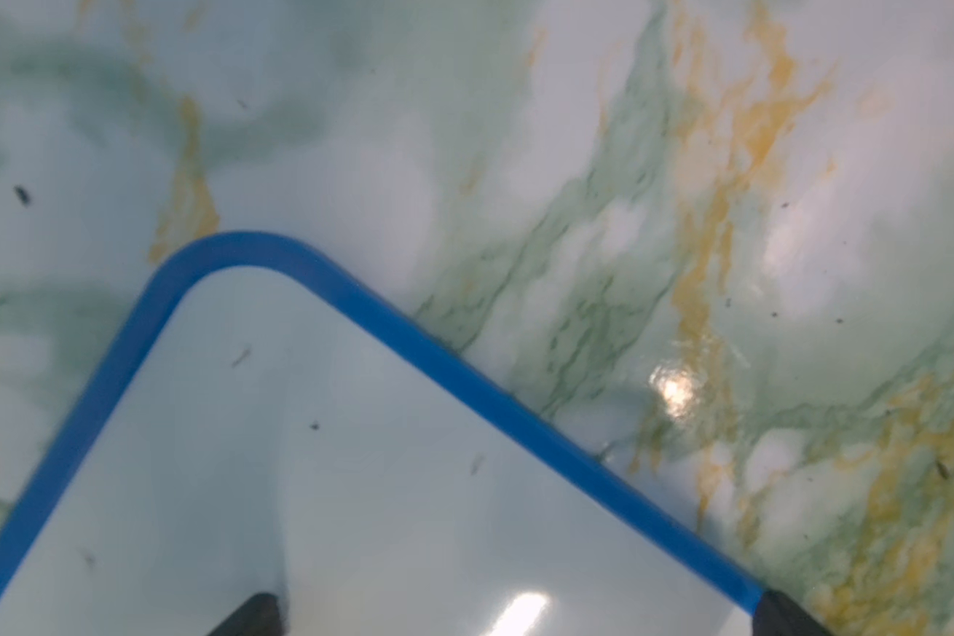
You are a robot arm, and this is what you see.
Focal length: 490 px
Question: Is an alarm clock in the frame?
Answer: no

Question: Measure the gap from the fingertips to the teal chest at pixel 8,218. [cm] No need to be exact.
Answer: This image doesn't seem to have a teal chest in it.

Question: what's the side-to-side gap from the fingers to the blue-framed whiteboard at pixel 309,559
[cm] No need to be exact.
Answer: 4 centimeters to the left

